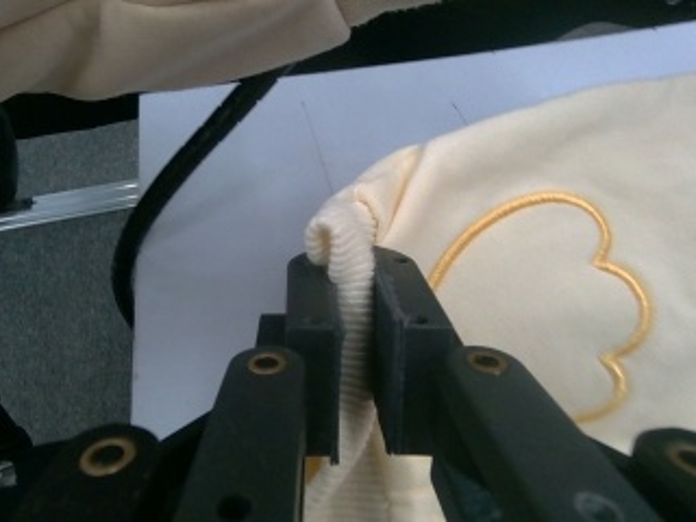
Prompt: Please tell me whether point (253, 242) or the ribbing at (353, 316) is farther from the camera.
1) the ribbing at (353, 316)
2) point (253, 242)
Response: 2

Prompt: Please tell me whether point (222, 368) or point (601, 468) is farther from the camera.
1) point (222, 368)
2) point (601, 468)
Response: 1

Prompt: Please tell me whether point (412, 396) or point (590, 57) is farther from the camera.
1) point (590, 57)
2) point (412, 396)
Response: 1

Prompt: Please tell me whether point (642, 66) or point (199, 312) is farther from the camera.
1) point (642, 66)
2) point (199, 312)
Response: 1

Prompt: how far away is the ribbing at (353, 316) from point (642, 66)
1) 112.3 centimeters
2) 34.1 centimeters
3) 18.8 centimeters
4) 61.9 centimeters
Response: 2

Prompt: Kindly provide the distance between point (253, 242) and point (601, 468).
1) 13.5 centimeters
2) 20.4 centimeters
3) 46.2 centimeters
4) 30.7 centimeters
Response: 2

